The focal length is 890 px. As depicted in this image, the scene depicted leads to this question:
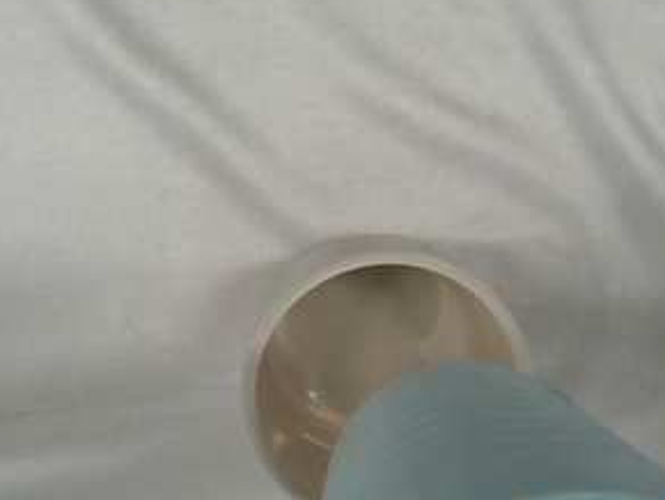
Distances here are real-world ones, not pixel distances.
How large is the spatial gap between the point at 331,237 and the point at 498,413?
0.22 meters

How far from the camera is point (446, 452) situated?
13.8 centimetres

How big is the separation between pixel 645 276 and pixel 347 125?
0.14 m

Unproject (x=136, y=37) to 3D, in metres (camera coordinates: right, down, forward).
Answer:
(-0.076, -0.083, 0.353)

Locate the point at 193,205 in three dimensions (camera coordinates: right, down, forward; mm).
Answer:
(-56, -18, 362)

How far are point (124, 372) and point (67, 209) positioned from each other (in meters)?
0.07

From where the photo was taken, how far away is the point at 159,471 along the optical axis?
375mm

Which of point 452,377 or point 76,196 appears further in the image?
point 76,196

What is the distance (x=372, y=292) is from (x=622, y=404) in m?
0.12

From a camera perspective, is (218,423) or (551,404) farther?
(218,423)

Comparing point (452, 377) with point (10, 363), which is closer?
point (452, 377)

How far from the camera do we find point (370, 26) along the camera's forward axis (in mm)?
357

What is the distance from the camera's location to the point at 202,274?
1.199 ft

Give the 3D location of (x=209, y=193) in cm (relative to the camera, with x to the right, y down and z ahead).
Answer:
(-4.9, -2.2, 36.2)

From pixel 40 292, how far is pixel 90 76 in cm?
8.9

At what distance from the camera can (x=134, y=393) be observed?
370 millimetres

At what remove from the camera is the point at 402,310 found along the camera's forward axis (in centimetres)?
36.4

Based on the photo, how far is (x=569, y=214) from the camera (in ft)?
1.21

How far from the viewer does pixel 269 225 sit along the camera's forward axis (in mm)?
364

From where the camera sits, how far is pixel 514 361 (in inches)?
14.52

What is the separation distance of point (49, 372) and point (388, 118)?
173 mm
